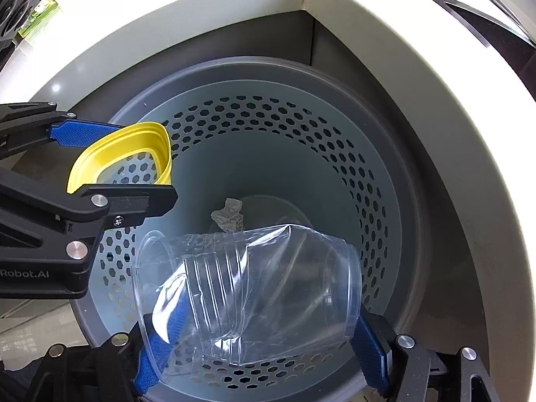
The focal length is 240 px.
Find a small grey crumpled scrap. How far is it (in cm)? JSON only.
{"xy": [228, 216], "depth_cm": 36.0}
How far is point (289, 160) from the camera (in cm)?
26.0
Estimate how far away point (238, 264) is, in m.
0.09
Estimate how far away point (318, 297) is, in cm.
8.7
